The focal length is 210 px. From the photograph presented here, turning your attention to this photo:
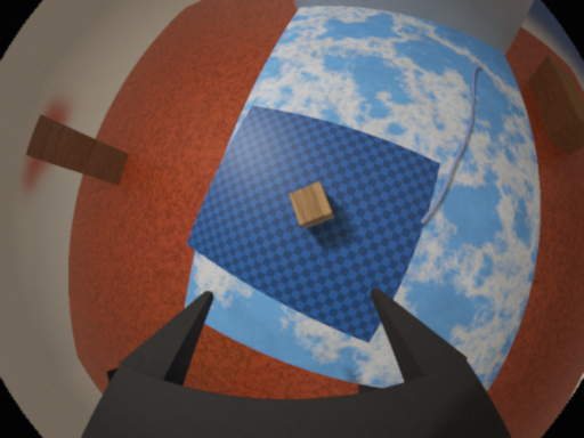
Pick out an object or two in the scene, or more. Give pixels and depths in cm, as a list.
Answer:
- cube [310, 205]: 22.4 cm

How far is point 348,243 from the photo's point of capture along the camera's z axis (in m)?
0.246

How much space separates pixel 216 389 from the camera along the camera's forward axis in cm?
121.4

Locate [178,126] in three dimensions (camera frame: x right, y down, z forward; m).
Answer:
(-1.107, -0.907, 1.660)

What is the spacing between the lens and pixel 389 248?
0.761 feet

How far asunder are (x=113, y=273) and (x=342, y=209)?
264.9 centimetres

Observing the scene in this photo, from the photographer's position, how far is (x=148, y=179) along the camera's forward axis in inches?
65.58

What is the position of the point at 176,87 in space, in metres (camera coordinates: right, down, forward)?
(-1.367, -1.556, 1.817)

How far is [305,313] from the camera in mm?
247

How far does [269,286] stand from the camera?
263 millimetres

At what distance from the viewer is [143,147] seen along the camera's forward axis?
1788 mm

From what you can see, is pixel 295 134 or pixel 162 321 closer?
pixel 295 134

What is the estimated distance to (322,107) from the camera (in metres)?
0.279

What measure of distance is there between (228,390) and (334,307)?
1672mm

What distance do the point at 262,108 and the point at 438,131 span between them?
0.915ft

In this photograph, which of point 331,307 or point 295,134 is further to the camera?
point 295,134

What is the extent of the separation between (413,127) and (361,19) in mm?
320

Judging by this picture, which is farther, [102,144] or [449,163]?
[102,144]
